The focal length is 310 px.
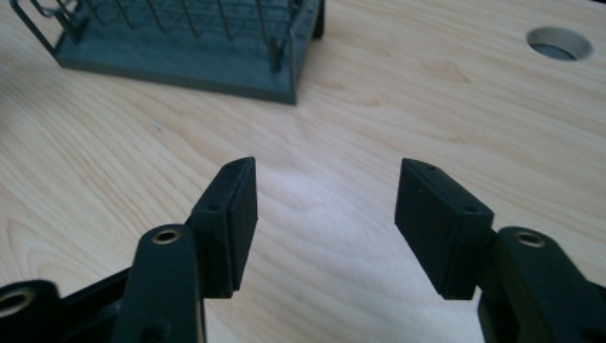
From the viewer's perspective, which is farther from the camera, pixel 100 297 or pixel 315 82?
pixel 315 82

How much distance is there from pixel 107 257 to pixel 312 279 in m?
0.12

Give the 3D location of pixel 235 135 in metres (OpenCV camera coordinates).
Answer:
(-0.049, -0.027, 0.227)

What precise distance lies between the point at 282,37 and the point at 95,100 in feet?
0.55

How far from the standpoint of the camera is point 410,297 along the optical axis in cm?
15.9

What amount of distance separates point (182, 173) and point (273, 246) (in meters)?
0.08

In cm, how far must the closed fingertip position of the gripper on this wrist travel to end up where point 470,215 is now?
5.1

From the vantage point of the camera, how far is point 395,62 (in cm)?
26.4

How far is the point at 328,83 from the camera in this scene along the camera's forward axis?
25.3cm

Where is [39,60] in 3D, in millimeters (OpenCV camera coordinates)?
(-249, -106, 292)

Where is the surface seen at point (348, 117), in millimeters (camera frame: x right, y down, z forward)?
(34, -40, 231)

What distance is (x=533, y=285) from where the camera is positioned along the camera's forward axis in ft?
0.18

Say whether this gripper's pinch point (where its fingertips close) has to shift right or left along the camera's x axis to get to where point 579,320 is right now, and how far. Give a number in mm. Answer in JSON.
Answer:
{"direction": "right", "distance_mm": 35}

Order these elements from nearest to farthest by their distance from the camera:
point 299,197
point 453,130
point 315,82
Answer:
point 299,197 < point 453,130 < point 315,82

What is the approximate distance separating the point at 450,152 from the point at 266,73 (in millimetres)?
144

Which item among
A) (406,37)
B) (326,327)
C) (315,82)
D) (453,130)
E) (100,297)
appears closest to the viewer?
(100,297)

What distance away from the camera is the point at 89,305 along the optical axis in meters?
0.06

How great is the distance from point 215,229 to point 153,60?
23.3 centimetres

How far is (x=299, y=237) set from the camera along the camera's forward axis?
0.18m

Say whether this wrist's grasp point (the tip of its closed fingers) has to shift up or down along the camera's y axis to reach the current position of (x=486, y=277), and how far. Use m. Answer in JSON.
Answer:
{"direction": "down", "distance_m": 0.017}

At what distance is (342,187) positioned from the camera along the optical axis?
198 mm

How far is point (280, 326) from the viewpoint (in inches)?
6.09

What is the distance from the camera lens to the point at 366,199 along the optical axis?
0.19 m

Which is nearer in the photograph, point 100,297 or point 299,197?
point 100,297

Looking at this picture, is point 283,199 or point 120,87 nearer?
point 283,199

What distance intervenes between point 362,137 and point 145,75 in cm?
18.7

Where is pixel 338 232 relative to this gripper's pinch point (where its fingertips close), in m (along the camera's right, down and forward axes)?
(0.012, 0.027, 0.069)
